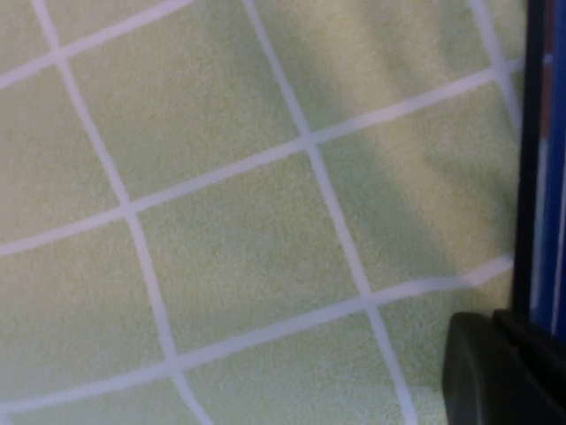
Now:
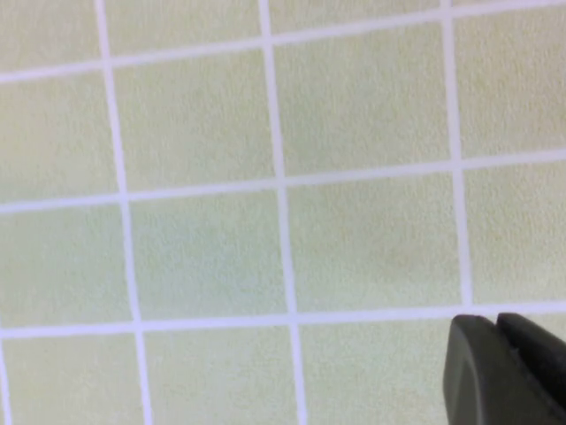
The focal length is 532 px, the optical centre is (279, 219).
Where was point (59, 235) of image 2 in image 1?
out of view
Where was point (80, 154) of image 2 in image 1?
out of view
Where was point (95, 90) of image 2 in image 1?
out of view
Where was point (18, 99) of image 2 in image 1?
out of view
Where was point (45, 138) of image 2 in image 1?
out of view
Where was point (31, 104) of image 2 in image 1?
out of view
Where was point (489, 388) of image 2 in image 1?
on the gripper
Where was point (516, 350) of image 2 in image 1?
on the gripper
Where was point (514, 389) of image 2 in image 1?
on the gripper
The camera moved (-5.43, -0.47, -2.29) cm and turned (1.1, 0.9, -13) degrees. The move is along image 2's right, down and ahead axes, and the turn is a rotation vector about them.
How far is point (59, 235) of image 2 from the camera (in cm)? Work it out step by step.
Same point in image 1: out of view, so can't triangulate
Depth ~ 21.7 cm
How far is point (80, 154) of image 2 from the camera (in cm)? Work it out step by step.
Same point in image 1: out of view, so can't triangulate
Depth ~ 21.5 cm
